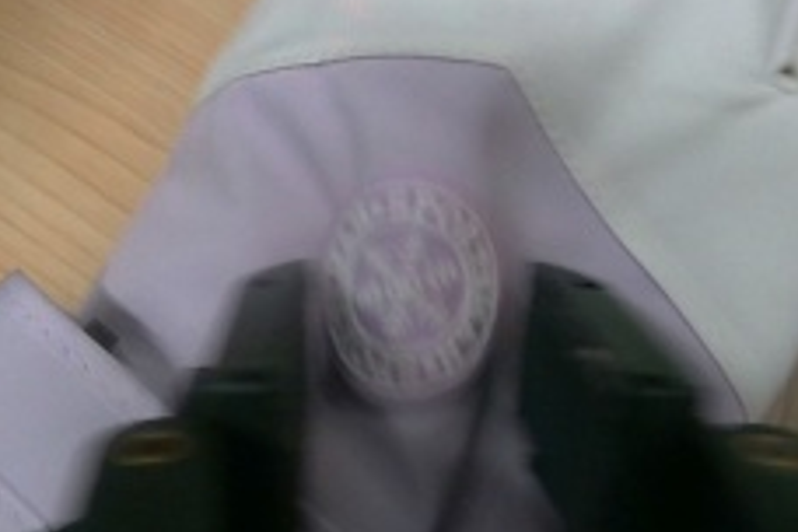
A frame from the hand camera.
A gripper closing on the round badge needs an opening of about 27 mm.
The round badge is at a depth of 119 mm.
